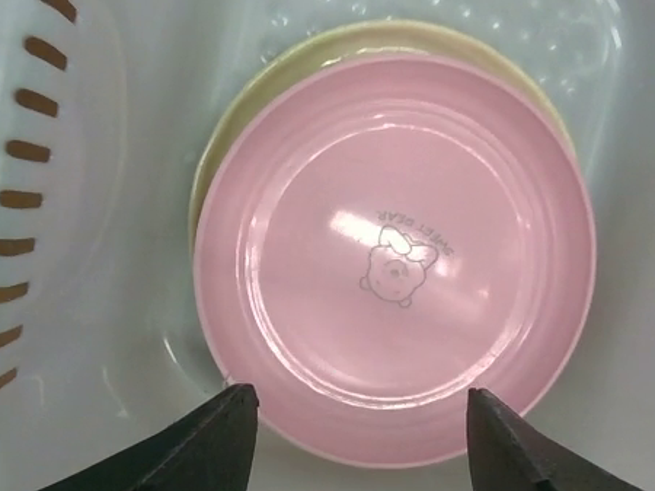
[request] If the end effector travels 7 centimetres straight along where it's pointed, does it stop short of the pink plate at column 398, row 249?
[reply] yes
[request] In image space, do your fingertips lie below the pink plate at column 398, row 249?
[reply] yes
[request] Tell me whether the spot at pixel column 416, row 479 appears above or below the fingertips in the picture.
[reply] below
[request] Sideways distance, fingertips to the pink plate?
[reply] right 1.2 centimetres
